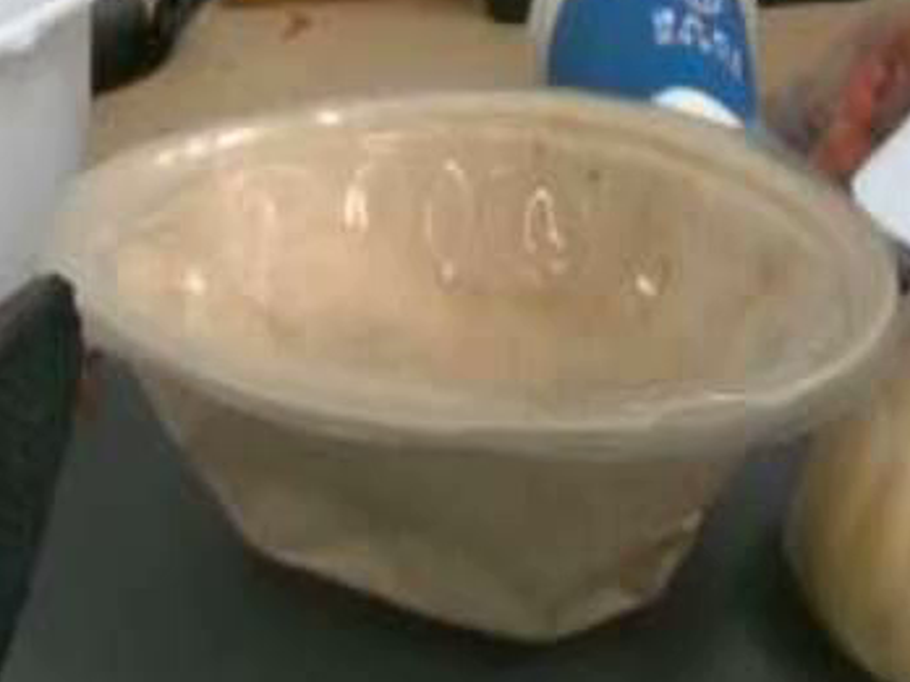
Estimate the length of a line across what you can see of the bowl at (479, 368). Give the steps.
True size: about 12.7 cm
Endpoints: (472, 91), (487, 632)
Size in the image = sqrt((487 - 472)^2 + (632 - 91)^2) = 541 px
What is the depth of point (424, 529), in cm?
25.9
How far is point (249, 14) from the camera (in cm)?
74.4
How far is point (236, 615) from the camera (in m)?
0.298
